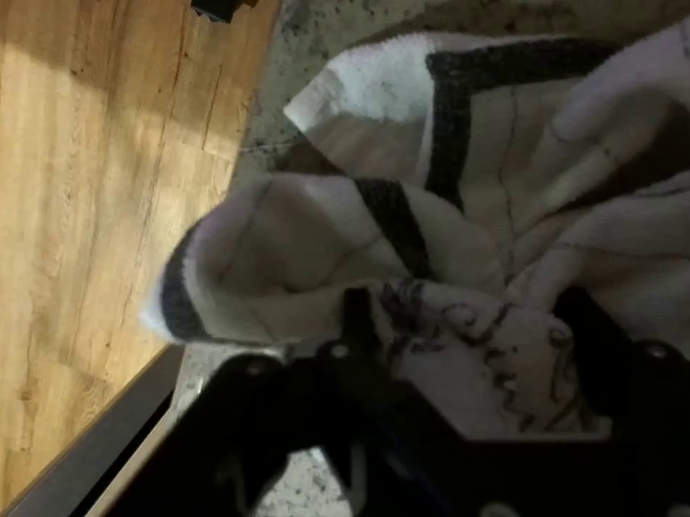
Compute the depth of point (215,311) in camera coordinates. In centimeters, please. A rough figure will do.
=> About 15cm
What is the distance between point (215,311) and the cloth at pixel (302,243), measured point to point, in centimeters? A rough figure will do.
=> About 3cm
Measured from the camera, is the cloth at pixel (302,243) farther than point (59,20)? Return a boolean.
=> False
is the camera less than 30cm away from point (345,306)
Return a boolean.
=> True
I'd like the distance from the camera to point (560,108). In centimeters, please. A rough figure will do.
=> About 14cm
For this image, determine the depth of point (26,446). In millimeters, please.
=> About 1487mm
